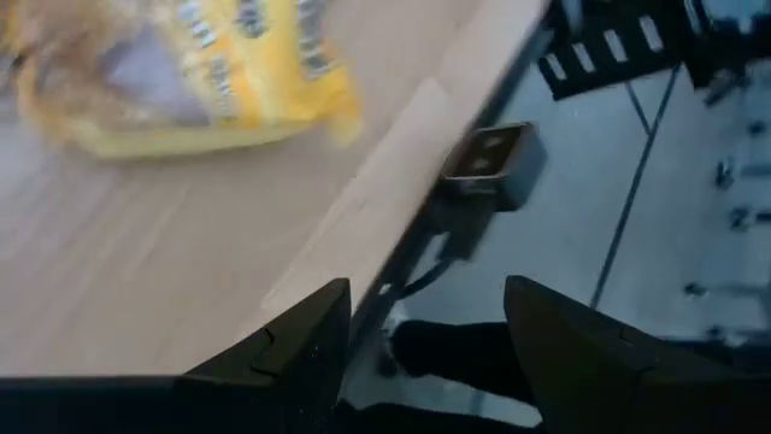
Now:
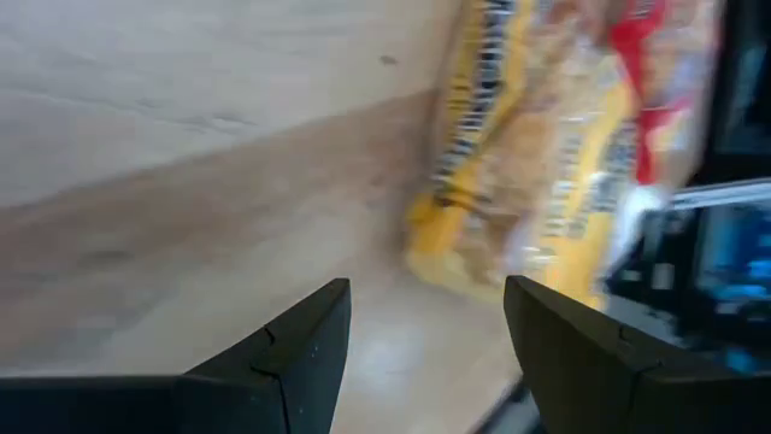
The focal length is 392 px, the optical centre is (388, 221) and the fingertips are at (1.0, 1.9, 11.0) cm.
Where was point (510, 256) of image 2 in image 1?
[158, 90]
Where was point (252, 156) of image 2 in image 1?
out of view
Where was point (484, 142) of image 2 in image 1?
out of view
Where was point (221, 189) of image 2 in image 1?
out of view
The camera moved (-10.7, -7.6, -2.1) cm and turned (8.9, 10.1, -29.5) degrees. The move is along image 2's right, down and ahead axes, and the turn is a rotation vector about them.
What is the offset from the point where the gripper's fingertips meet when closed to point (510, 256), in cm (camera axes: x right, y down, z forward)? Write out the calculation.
Match in image 1: (158, 90)
Lens distortion: small
Without the rotation = (158, 90) rotated by (-8.9, -10.1, 29.5) degrees = (164, 26)
Disparity in x = 164 − 510 = -346 px
Pixels from centre = 164 − 388 = -224 px
Depth = (focal length × move right − pixels from centre × move ahead) ÷ disparity = (392 × (-10.7) − (-224) × (-2.1)) ÷ (-346) = (-4194.4 − 470.4) ÷ (-346) = -4664.8 ÷ (-346) = 13.5 cm
Right of the camera = (x − centre x) × depth ÷ focal length = (510 − 388) × 13.5 ÷ 392 = 4.2 cm
Down from the camera = (y − centre y) × depth ÷ focal length = (256 − 221) × 13.5 ÷ 392 = 1.2 cm
Offset = (right, down, depth) − fingertips = (4.2, 1.2, 13.5) − (1.0, 1.9, 11.0) = (3.2, -0.7, 2.5) cm
Between the fingers? no
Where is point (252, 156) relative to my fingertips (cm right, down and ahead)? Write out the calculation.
Match in image 1: out of view, so can't triangulate
Estimated depth ≈ 10.4 cm
Right of the camera = (x − centre x) × depth ÷ focal length = (252 − 388) × 10.4 ÷ 392 = -3.6 cm
Down from the camera = (y − centre y) × depth ÷ focal length = (156 − 221) × 10.4 ÷ 392 = -1.7 cm
Offset = (right, down, depth) − fingertips = (-3.6, -1.7, 10.4) − (1.0, 1.9, 11.0) = (-4.6, -3.6, -0.6) cm
Between the fingers? no
